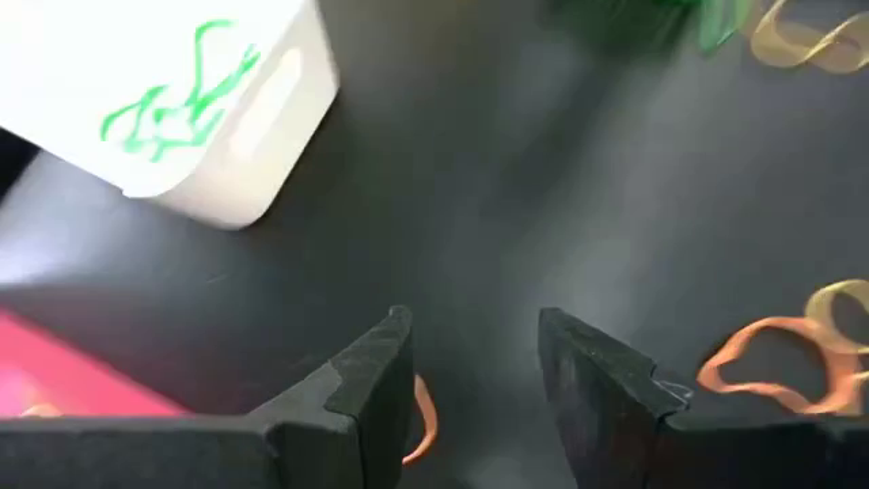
Does the white basket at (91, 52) lie on the left-hand or right-hand side of the gripper?
Answer: Left
How far does the hand have to reach forward to get level with the white basket in cm?
Answer: 21.4 centimeters
Which one, up or down in the camera frame, makes the tool point straight at the white basket?
Answer: Up
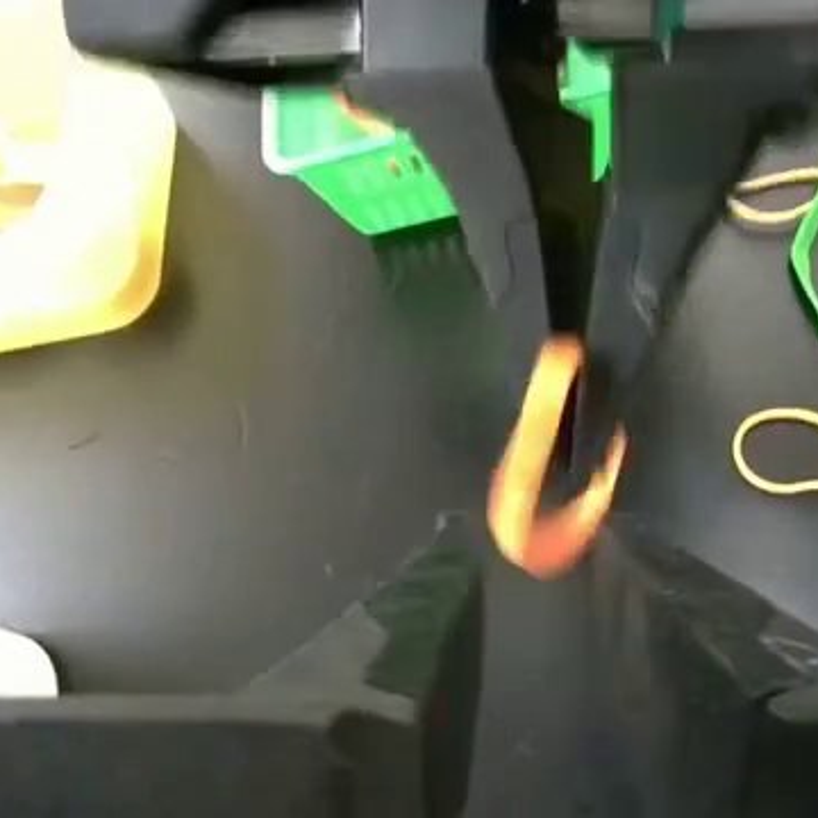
Does the green basket at (369, 173) lie on the left-hand or right-hand side of the gripper?
Answer: Left
How far does the hand have to reach forward to get level with the green basket at (369, 173) in cm?
Answer: 14.2 centimeters
Which one, up or down in the camera frame, makes the tool point straight at the green basket at (369, 173)?
Answer: Up
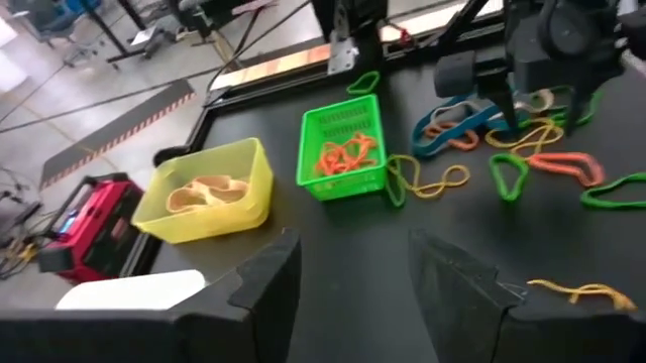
Does the yellow basket at (236, 159) lie on the left-hand or right-hand side of the gripper?
Answer: Left
How far does the hand have to reach forward to get level with the green basket at (335, 121) in cm?
Answer: 41.6 centimeters
